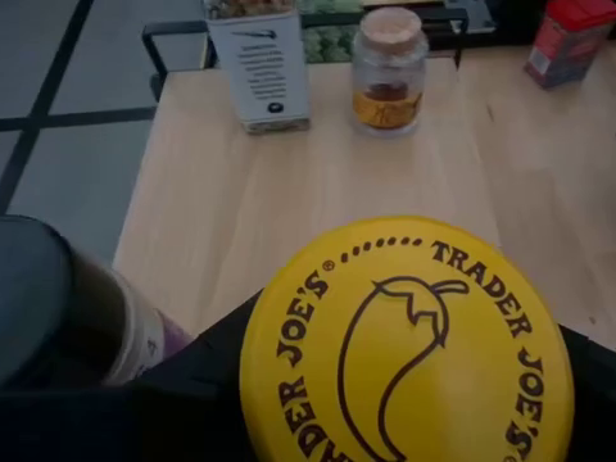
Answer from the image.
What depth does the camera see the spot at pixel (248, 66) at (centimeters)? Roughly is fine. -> approximately 22cm
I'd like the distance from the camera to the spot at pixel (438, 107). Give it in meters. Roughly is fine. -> approximately 0.23m
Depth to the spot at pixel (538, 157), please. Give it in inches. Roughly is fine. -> approximately 15in
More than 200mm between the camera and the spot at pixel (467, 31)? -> yes
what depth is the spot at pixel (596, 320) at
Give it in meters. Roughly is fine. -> approximately 0.30m
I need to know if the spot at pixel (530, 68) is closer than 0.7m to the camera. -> yes
